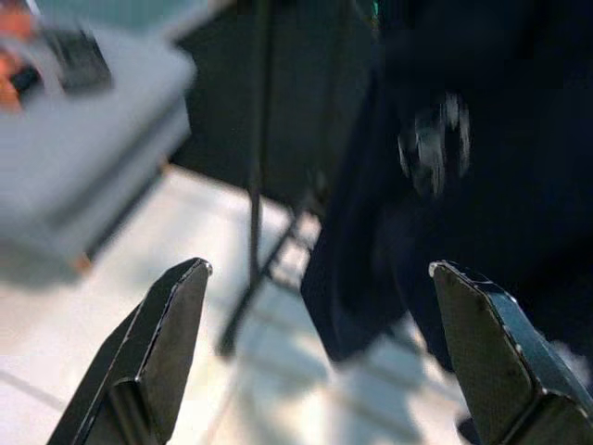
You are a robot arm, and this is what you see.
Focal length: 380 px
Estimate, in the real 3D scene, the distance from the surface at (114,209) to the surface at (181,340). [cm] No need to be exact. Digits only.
83

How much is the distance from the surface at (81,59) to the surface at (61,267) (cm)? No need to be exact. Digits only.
46

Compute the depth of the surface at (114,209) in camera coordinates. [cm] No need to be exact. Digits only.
82

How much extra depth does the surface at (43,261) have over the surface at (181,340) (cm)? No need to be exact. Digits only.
78

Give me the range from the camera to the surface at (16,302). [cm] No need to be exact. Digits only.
81

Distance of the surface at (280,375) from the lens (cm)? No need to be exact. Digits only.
79

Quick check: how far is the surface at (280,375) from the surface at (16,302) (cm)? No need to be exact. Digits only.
58

